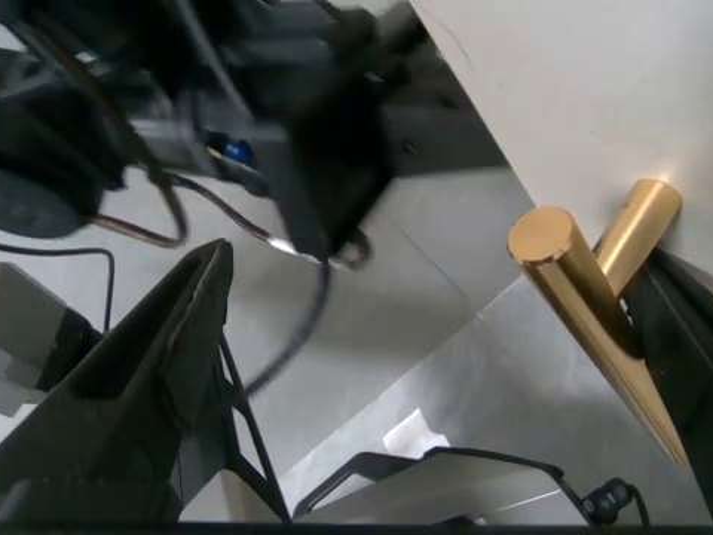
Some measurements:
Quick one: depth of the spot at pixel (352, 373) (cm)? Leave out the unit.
90.8
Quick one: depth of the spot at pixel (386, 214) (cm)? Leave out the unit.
74.1
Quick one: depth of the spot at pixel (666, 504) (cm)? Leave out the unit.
61.3
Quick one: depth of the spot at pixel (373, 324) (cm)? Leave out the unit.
85.9
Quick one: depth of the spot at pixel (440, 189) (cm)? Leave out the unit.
75.0
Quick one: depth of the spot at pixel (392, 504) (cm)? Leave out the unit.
61.0
